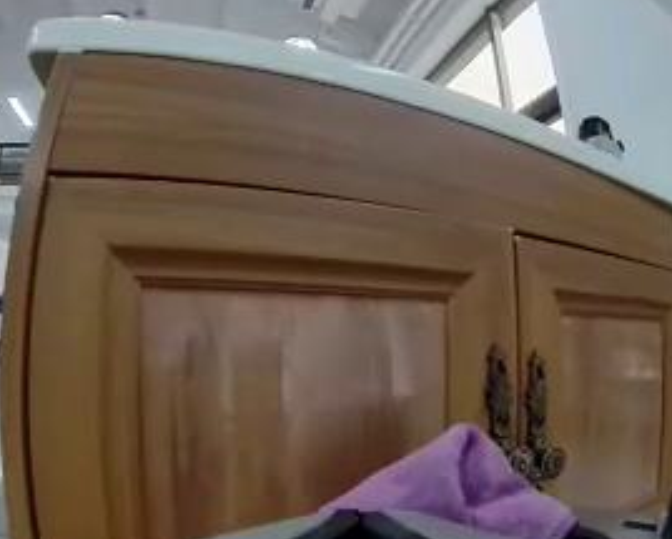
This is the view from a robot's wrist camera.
Pick the farther one: the cloth near (465, 480) or the cabinet near (282, 372). Return JSON. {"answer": "cabinet"}
Which has the lower depth value, point (339, 374) or point (552, 3)? Return JSON. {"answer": "point (339, 374)"}
Point (397, 495) is how far from the camera in mm? Return JSON. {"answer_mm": 133}
